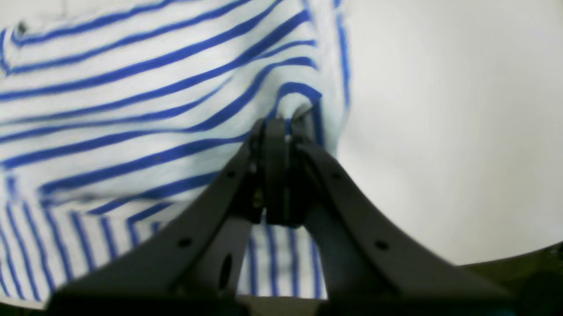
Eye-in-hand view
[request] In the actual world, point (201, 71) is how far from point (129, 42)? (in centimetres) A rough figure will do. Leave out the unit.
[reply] 5
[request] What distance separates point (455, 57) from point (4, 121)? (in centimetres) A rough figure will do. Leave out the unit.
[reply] 33
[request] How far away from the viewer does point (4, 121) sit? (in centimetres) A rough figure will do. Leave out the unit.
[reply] 16
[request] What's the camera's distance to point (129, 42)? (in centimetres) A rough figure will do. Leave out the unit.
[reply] 16
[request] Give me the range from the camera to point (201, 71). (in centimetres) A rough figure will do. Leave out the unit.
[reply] 16
